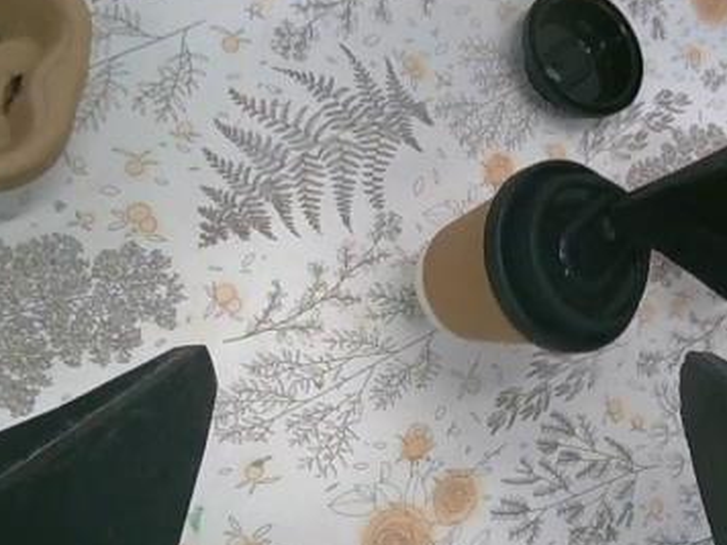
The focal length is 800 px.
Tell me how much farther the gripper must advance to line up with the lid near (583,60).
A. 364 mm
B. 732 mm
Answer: A
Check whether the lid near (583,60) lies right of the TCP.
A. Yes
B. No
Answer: A
